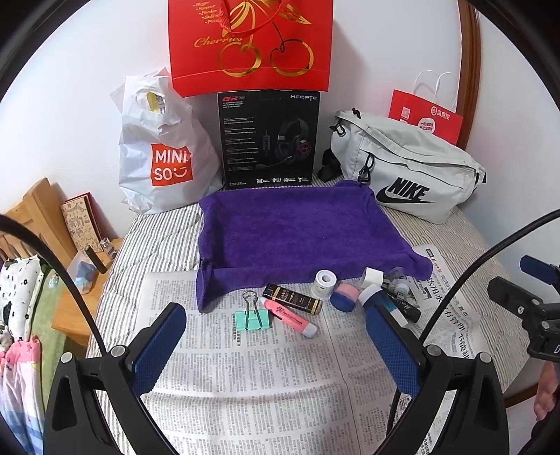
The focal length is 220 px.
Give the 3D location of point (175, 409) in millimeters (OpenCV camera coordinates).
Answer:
(-116, 191, 171)

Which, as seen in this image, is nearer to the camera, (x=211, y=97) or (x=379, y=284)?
(x=379, y=284)

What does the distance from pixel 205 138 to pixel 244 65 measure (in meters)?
0.164

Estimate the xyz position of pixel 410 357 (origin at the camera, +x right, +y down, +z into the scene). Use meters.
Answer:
(0.050, 0.043, 0.061)

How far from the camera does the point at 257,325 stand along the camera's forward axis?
0.256 m

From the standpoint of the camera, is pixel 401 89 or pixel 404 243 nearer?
pixel 404 243

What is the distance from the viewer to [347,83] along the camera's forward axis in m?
0.411

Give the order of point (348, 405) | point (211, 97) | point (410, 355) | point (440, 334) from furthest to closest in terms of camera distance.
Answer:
1. point (211, 97)
2. point (440, 334)
3. point (348, 405)
4. point (410, 355)

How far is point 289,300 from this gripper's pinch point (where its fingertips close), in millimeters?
155

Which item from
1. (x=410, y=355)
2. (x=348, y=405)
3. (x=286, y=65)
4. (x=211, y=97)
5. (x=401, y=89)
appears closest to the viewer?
(x=410, y=355)

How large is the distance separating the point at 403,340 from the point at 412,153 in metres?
0.477

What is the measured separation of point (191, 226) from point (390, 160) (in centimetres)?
43.7

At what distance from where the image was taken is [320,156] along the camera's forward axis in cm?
55.5

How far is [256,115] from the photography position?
378mm

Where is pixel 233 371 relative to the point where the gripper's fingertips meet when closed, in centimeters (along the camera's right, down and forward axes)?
(-4.9, 11.4, 8.4)

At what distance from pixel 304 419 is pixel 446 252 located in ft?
1.363

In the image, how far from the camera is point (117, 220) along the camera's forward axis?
0.591m

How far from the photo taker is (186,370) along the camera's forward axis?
210 millimetres

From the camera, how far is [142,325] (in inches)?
9.74

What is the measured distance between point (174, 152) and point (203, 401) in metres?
0.391

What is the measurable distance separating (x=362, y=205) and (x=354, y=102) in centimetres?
28.9

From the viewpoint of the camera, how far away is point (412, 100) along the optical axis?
0.366 metres

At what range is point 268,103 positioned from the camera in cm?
36.2

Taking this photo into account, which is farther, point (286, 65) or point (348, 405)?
point (286, 65)

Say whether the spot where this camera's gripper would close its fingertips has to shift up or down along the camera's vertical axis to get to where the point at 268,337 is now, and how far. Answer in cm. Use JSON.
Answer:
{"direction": "down", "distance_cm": 8.2}

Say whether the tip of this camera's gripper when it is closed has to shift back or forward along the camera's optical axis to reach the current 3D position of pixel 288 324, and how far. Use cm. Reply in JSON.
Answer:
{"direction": "forward", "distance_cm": 12.7}

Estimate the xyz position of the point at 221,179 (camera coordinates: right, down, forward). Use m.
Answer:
(-0.132, -0.152, 0.482)
